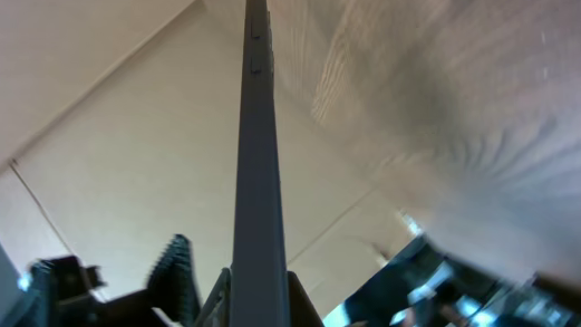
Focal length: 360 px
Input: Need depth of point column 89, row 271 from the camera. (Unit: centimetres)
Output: 32.5 centimetres
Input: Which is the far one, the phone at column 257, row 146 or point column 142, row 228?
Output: point column 142, row 228
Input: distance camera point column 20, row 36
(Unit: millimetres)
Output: 551 millimetres
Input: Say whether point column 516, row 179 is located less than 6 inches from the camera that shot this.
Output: no
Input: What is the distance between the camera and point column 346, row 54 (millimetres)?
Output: 399 millimetres
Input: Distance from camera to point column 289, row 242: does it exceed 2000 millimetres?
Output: no
